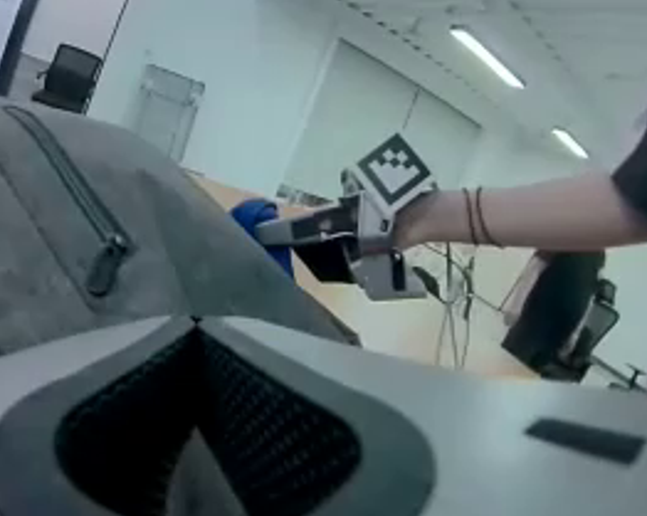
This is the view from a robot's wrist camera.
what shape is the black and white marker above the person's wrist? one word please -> square
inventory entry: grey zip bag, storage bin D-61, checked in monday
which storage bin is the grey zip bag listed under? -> the grey zip bag is listed under storage bin D-61.
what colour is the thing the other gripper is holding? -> bright blue
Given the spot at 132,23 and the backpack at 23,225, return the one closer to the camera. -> backpack at 23,225
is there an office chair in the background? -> yes, there's an office chair in the background.
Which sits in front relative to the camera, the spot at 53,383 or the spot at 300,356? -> spot at 53,383
